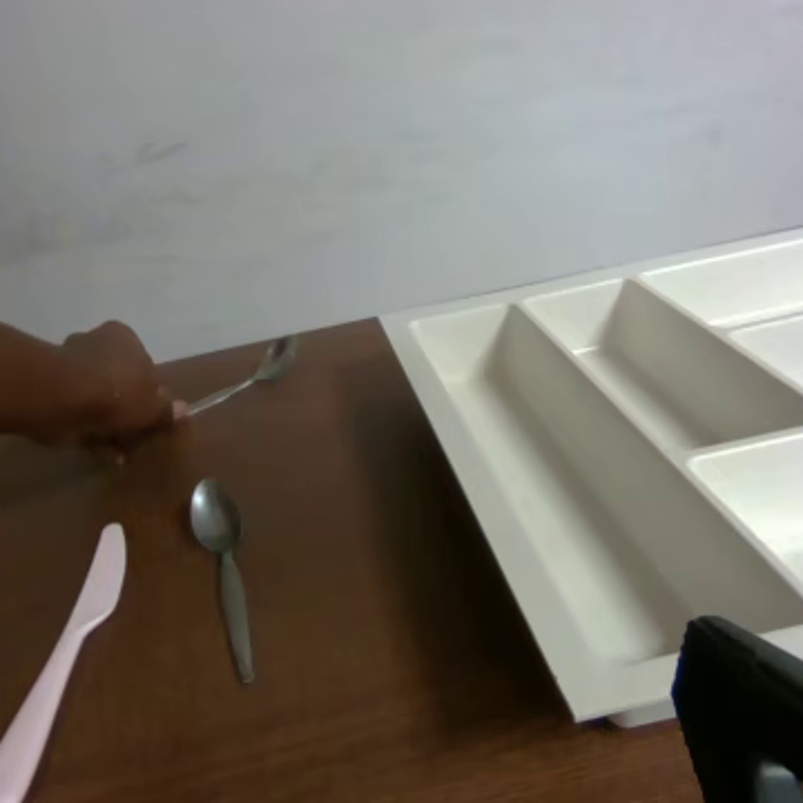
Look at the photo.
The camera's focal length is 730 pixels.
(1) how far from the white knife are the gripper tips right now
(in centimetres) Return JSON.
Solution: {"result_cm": 26.2}
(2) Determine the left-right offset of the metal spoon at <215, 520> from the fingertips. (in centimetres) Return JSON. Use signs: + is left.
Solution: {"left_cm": 6.7}
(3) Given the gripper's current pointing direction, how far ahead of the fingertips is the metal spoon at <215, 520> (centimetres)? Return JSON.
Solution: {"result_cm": 25.6}
